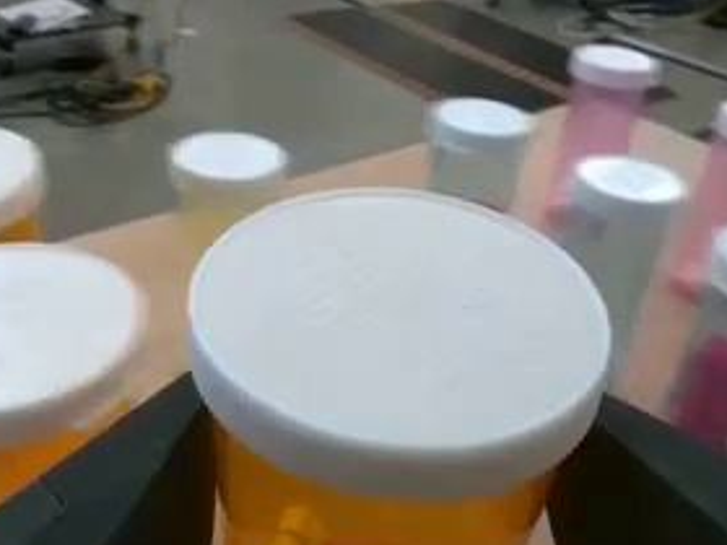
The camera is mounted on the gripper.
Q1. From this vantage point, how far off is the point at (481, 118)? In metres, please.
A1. Maybe 0.236 m.

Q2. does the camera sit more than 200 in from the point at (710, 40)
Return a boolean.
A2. False

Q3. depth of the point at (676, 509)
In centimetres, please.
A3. The depth is 7.4 cm.

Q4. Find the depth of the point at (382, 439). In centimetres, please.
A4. The point at (382, 439) sits about 7.2 cm away.

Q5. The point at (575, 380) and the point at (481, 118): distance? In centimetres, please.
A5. Around 16.5 cm.

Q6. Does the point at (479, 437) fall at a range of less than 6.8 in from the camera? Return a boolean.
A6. True

